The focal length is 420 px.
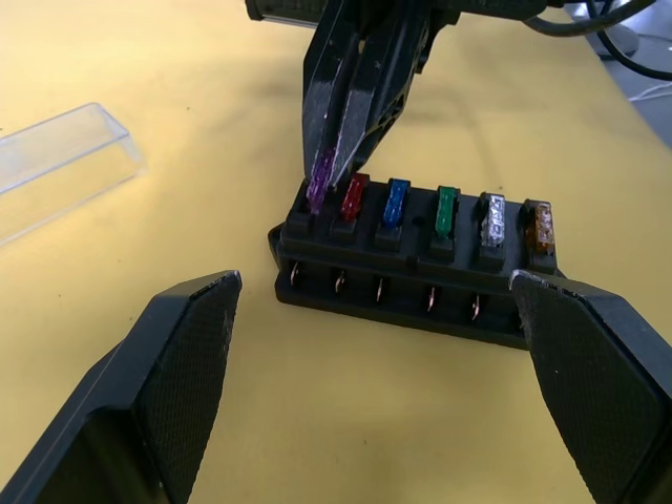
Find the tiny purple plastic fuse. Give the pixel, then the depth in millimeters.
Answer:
(322, 170), 135 millimeters

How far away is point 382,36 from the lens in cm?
12.6

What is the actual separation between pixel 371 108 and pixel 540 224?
0.07 m

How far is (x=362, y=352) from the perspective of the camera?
147mm

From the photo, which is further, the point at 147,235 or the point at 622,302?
the point at 147,235

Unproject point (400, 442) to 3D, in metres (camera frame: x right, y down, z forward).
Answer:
(0.020, 0.057, 0.123)

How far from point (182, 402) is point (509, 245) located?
113 millimetres

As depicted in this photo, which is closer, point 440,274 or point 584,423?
point 584,423

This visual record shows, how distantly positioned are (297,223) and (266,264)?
0.128 feet

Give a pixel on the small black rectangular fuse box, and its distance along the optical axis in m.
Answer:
(420, 261), 0.133 m

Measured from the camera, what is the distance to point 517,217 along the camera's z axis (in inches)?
5.75

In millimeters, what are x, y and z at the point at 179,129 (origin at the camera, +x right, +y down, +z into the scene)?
(-82, -63, 216)

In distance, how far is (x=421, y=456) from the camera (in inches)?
4.72

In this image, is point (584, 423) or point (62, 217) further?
point (62, 217)

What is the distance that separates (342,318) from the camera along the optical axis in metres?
0.16

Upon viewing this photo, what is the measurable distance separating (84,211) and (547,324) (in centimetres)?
18.5

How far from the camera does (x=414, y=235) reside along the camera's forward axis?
5.50 inches

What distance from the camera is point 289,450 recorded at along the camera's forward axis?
121 mm

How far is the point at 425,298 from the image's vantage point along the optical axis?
5.75 inches
